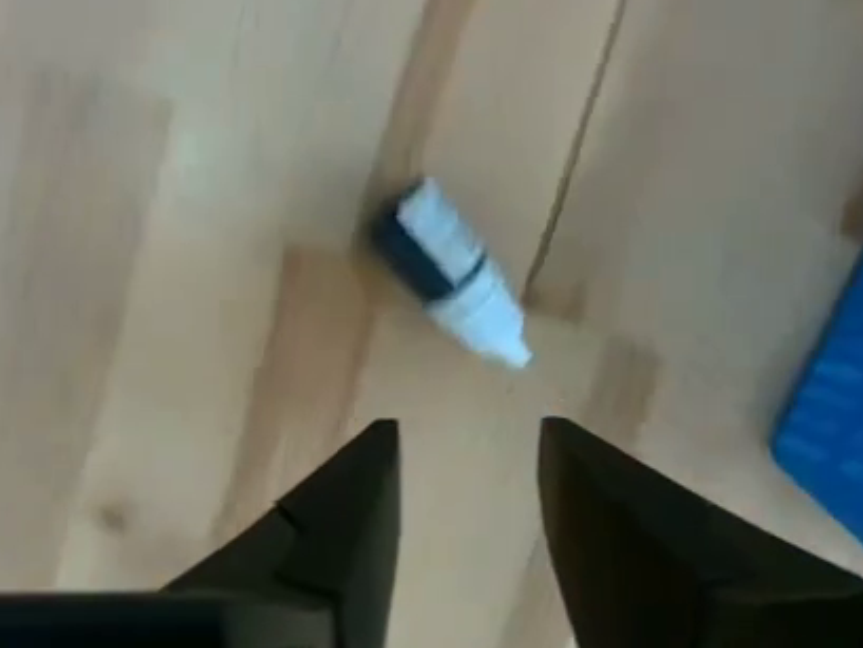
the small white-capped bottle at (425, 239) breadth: 1.7 centimetres
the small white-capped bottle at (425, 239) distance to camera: 14.1 centimetres
